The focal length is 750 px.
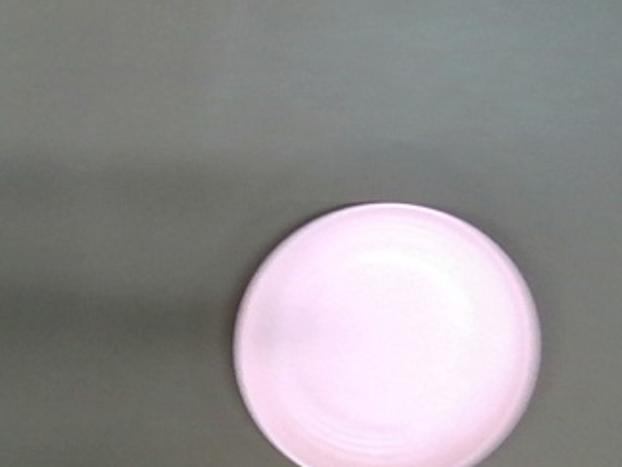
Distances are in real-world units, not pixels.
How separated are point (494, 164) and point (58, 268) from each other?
0.994ft

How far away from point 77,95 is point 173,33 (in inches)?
2.97

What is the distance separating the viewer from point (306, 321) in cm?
50.6

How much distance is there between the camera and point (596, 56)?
0.483 meters

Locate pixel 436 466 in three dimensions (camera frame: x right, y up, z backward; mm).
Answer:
(86, -160, -509)

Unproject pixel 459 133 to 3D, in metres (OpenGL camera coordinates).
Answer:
(0.098, 0.066, -0.491)

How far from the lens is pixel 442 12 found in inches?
18.87

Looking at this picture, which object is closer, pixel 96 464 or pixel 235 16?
pixel 235 16

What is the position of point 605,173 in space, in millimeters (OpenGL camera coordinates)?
(197, 40, -495)

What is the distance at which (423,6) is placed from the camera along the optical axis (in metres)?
0.479

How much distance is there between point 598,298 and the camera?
0.509 m

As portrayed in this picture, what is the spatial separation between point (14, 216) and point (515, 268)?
341 mm

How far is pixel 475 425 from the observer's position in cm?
50.7

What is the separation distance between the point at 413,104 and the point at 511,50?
0.237 ft

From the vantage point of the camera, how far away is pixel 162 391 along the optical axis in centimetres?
52.1

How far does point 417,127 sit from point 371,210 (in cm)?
6.3

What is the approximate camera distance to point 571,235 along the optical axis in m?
0.502

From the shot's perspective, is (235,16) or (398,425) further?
(398,425)

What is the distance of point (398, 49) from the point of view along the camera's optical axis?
483mm

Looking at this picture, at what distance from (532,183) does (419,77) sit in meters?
0.104
